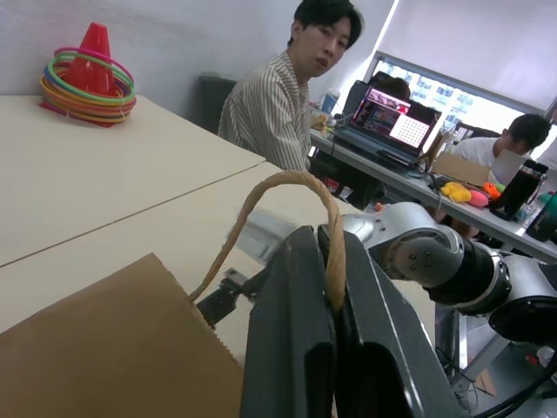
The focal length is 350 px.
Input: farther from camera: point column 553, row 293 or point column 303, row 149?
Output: point column 303, row 149
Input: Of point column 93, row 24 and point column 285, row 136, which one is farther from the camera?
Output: point column 285, row 136
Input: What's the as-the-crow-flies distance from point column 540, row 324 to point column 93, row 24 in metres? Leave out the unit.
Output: 0.820
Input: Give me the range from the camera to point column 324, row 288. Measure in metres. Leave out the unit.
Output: 0.065
